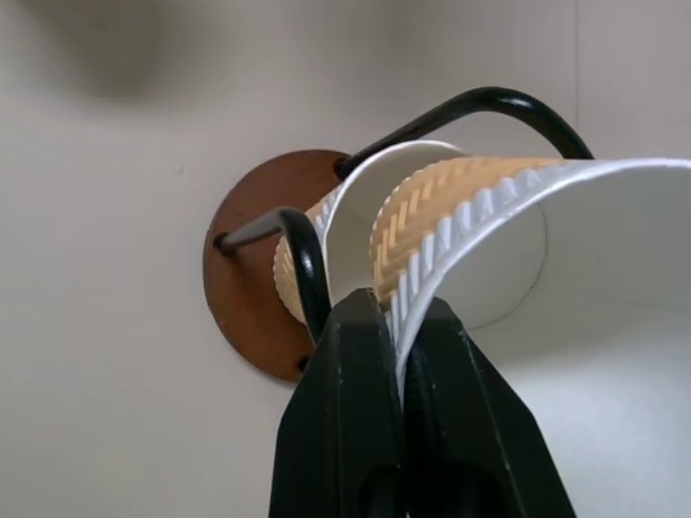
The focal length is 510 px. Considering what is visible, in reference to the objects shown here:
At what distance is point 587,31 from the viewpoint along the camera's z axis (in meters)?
0.34

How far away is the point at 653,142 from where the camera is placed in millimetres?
366

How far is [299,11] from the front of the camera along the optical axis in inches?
9.94

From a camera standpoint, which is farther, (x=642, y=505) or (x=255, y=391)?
(x=255, y=391)

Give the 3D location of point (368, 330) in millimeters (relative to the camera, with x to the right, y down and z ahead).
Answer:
(3, 10, 71)

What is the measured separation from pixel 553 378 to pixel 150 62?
0.20 m

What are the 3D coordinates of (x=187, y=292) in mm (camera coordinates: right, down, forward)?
(-71, 15, 229)

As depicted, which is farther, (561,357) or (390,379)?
(561,357)

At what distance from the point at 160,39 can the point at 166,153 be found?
0.05m

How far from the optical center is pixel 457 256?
0.229ft

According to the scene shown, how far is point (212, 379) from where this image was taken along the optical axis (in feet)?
0.76

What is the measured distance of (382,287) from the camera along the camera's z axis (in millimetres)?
95

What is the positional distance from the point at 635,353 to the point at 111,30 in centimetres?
22.8

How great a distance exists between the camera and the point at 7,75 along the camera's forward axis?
7.80 inches

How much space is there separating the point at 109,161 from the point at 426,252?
0.601 feet

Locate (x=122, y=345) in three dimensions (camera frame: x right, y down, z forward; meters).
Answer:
(-0.096, 0.037, 0.217)

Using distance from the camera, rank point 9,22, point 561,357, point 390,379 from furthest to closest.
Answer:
1. point 9,22
2. point 561,357
3. point 390,379

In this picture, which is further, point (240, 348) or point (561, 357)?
point (240, 348)

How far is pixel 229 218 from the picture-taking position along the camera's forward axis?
0.23 meters

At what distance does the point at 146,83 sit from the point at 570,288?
0.19 m

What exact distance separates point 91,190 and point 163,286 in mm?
51

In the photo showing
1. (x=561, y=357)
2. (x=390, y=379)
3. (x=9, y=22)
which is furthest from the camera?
(x=9, y=22)

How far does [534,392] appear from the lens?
0.13 m
